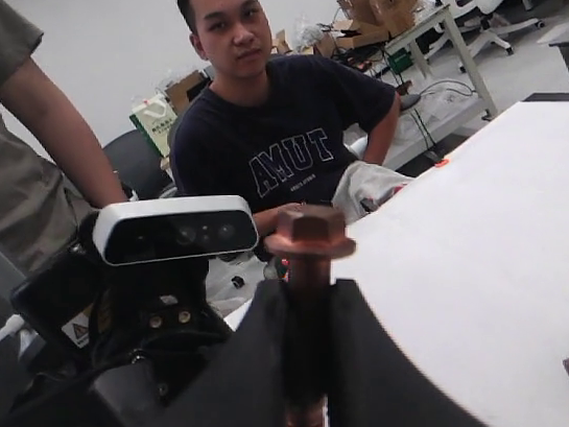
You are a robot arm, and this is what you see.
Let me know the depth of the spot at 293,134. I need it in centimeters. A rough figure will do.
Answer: 121
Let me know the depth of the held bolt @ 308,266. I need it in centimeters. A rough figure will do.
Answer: 10
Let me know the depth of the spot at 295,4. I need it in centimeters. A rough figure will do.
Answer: 351
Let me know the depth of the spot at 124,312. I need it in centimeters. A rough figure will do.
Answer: 23
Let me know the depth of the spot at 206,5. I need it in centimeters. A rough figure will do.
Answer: 100
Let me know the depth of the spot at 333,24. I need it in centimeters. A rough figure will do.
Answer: 234
